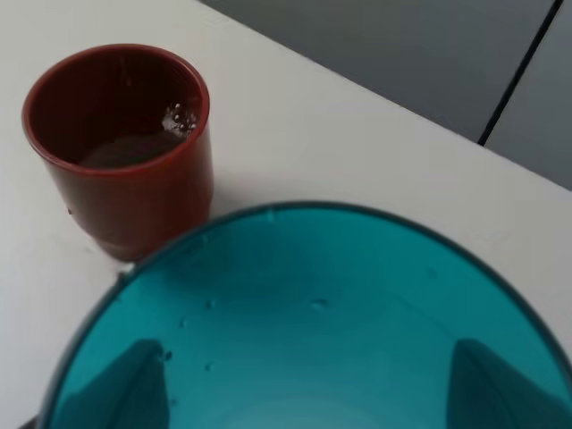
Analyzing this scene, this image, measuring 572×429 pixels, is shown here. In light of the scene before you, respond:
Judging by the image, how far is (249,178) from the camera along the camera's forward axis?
12.95 inches

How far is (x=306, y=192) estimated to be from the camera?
325 mm

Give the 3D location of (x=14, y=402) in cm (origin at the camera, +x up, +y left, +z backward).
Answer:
(-8.8, 12.9, -26.0)

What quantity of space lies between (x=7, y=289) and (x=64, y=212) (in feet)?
0.170

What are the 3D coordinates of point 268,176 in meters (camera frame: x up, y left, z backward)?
(0.024, 0.012, -0.330)

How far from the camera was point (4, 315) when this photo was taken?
28.3 cm

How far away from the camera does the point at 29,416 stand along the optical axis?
258 millimetres

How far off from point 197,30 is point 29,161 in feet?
0.477

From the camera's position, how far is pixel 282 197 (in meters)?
0.323

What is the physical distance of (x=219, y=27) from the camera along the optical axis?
1.277 feet

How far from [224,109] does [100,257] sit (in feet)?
0.400

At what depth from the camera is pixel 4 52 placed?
0.366 metres

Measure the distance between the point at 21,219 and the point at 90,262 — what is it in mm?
49

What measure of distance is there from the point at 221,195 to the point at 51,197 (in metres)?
0.098

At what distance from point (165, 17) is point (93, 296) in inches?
8.25

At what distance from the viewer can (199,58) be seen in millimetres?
374

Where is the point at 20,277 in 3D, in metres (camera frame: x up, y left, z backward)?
(-0.033, 0.143, -0.294)

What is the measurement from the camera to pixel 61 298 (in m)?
0.289
